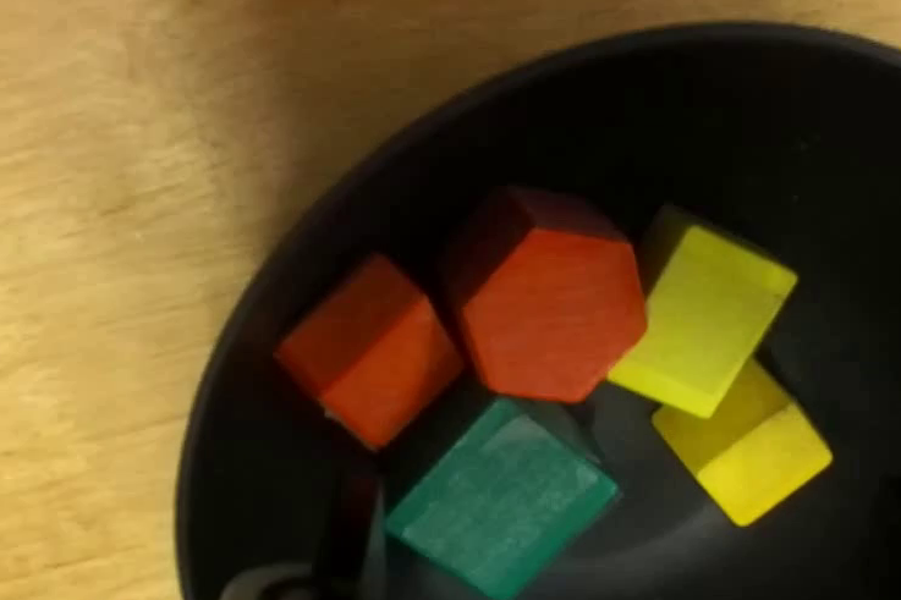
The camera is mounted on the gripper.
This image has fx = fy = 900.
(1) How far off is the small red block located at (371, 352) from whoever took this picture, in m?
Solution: 0.168 m
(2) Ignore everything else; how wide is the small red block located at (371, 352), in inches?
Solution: 1.1 in
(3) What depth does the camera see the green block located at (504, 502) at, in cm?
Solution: 19.2 cm
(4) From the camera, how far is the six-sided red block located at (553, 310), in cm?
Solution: 17.1 cm
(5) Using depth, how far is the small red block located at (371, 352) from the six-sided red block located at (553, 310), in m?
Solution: 0.036 m
